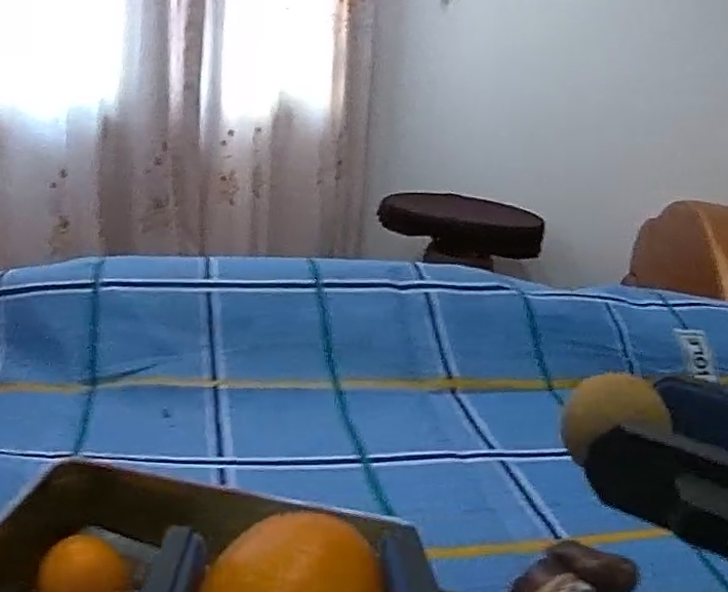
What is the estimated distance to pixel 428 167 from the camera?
2.635 m

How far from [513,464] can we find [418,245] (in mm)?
2228

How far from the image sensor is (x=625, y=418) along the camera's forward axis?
124mm

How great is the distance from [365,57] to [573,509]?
7.612 feet

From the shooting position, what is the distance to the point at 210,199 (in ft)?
5.511

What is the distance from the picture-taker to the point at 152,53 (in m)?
1.279

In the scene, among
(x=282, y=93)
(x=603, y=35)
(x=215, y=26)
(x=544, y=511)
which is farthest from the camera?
(x=603, y=35)

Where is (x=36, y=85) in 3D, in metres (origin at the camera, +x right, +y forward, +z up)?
(-0.617, 1.056, 0.433)

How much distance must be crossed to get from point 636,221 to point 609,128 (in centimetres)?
38.9

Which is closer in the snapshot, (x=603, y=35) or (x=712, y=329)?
(x=712, y=329)

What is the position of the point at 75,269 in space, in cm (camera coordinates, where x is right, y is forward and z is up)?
(-20.6, 41.9, 2.4)

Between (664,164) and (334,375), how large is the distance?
2.378 metres

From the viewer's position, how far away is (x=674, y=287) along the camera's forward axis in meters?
1.609

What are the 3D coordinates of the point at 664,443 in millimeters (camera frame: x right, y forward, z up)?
(58, 108, -26)

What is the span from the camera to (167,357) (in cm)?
39.1

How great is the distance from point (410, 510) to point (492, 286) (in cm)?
22.3

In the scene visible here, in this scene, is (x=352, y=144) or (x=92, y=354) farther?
(x=352, y=144)

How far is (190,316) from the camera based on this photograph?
1.342 ft

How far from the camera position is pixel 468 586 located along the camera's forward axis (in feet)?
0.796

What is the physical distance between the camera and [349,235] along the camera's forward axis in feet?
8.372

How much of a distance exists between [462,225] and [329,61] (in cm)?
77.3

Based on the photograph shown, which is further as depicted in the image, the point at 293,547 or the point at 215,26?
the point at 215,26

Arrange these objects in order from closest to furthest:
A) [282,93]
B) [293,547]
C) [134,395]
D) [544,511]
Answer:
[293,547] → [544,511] → [134,395] → [282,93]
